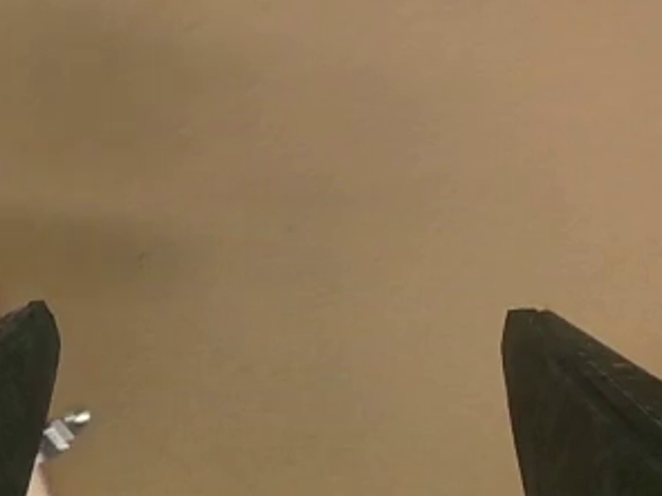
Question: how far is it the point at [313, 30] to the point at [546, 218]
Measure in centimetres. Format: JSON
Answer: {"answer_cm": 9.7}

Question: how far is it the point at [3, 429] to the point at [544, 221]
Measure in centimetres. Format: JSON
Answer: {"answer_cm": 19.3}

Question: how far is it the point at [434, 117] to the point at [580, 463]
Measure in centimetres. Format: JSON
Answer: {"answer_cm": 15.9}

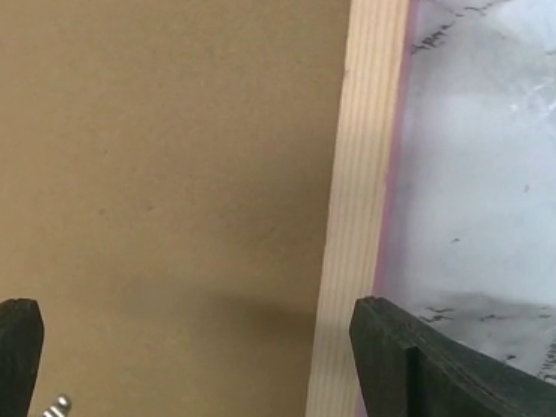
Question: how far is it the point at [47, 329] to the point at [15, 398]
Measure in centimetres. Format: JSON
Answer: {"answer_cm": 10.1}

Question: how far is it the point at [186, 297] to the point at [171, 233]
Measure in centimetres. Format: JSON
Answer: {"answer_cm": 2.3}

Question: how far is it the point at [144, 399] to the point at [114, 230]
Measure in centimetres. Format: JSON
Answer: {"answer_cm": 6.3}

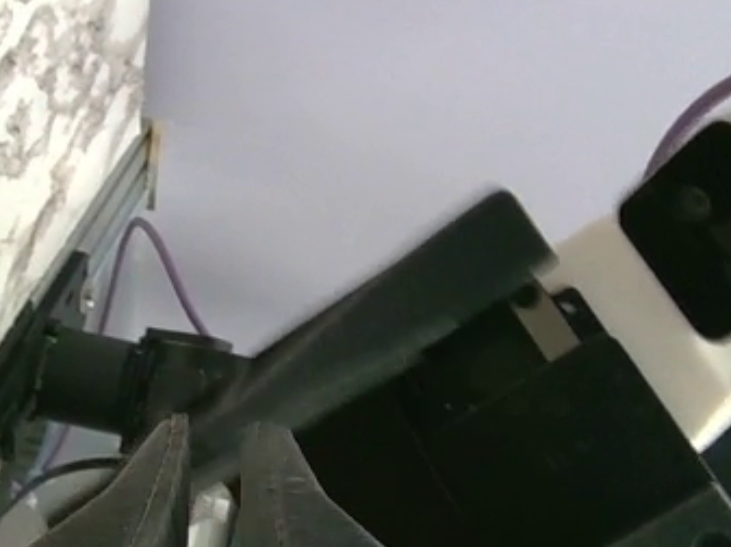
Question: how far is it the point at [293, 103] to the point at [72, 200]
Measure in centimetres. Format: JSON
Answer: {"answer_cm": 24.8}

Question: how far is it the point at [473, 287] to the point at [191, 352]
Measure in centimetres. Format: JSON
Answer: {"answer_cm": 34.9}

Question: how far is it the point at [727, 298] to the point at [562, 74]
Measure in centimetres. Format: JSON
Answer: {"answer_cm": 55.2}

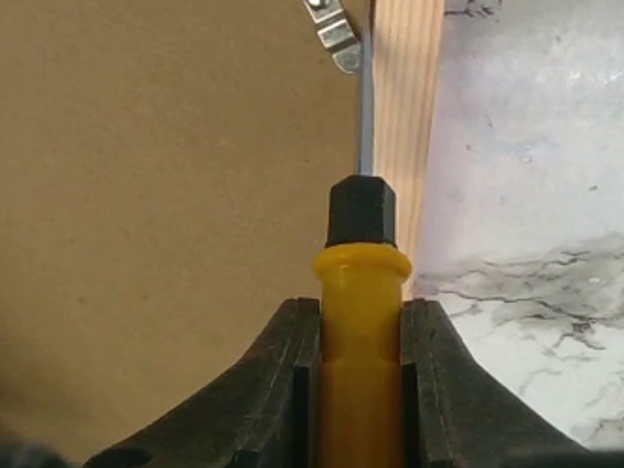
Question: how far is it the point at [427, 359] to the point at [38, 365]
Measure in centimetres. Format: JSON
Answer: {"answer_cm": 18.0}

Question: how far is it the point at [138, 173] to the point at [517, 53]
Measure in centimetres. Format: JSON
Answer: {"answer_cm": 10.5}

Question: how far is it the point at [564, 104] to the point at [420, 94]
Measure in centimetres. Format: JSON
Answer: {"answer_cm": 4.0}

